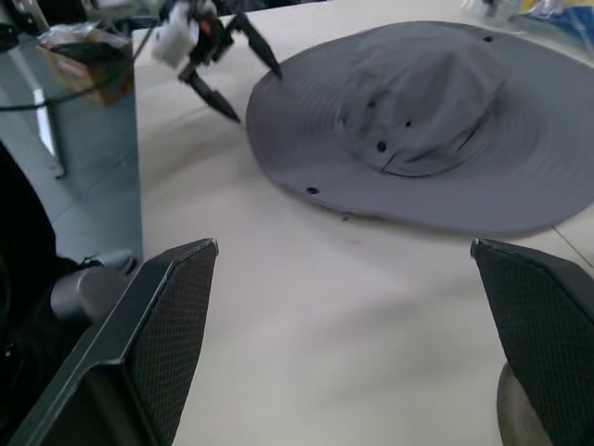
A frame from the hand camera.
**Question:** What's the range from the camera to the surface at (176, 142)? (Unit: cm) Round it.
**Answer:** 38 centimetres

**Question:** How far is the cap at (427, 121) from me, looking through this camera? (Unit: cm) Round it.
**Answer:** 29 centimetres

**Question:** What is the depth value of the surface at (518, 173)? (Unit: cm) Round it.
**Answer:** 31 centimetres

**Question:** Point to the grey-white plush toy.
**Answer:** no grey-white plush toy in view

